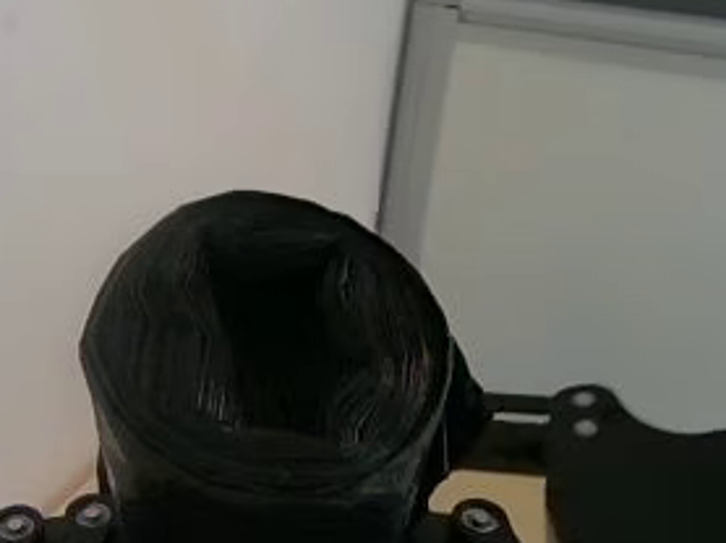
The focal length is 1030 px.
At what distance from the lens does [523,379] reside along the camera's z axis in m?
0.803

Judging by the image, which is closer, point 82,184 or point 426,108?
point 82,184

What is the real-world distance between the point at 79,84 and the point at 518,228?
1.523 ft

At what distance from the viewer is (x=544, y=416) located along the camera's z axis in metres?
0.278

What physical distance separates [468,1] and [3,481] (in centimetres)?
48.6

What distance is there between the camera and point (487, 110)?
0.756 metres

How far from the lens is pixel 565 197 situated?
2.492 ft

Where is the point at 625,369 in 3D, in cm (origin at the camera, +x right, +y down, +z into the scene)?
(18.8, 7.3, 78.2)

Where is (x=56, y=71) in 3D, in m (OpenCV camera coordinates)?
(-0.105, -0.068, 0.345)

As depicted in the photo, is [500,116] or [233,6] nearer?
[233,6]

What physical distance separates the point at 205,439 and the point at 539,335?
703mm

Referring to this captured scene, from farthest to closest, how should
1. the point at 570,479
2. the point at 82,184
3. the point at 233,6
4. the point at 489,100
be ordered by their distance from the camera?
the point at 489,100 > the point at 233,6 > the point at 82,184 > the point at 570,479

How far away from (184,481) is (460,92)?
675 mm

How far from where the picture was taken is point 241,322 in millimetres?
123

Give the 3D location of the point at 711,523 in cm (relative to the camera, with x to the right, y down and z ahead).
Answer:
(7.9, 5.8, 24.6)

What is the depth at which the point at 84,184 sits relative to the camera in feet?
1.257

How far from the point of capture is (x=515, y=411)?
0.285 metres

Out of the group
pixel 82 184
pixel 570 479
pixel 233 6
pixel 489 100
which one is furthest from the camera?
pixel 489 100

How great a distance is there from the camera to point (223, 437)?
10.4 cm

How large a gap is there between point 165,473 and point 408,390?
0.027 m

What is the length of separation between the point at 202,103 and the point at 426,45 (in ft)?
1.064

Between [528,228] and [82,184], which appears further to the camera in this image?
[528,228]

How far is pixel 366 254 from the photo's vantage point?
0.408ft
